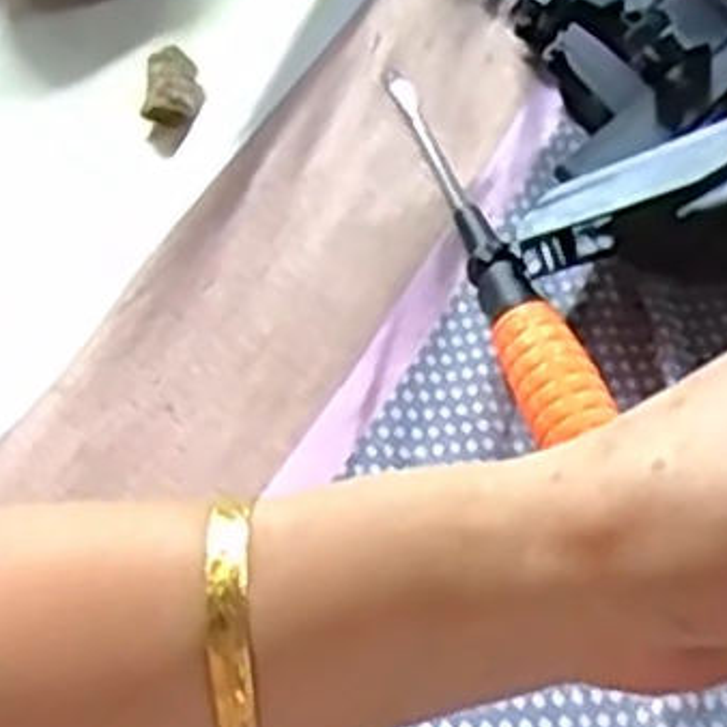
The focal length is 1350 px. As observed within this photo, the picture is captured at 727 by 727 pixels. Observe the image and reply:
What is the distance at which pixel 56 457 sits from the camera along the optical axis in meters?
0.355

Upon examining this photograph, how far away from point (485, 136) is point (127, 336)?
0.418 feet

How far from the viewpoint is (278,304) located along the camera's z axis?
1.245 feet

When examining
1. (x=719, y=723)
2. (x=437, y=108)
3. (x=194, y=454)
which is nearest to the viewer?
(x=719, y=723)

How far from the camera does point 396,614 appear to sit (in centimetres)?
25.2

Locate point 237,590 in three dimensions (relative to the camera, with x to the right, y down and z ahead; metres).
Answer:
(-0.024, 0.043, 0.261)

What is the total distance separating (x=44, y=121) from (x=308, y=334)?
124mm

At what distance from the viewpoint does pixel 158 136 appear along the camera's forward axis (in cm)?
42.2

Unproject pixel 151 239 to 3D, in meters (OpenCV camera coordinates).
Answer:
(-0.062, -0.036, 0.391)

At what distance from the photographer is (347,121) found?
41.9 cm

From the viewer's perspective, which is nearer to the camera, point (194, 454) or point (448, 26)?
point (194, 454)

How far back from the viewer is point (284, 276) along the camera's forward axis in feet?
1.264

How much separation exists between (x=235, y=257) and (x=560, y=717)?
0.514 ft

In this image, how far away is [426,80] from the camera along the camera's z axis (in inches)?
16.97

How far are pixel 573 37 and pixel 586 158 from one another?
63 millimetres

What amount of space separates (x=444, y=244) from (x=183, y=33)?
0.413ft

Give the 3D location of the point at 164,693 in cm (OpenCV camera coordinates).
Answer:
(-3.8, 6.3, 26.2)

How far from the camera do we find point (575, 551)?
0.790 feet

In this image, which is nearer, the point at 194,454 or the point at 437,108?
the point at 194,454

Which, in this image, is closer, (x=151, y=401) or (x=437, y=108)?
(x=151, y=401)

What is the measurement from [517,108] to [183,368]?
0.138 metres

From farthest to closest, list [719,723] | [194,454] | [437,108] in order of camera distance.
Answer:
1. [437,108]
2. [194,454]
3. [719,723]

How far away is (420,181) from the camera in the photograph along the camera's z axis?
0.402m
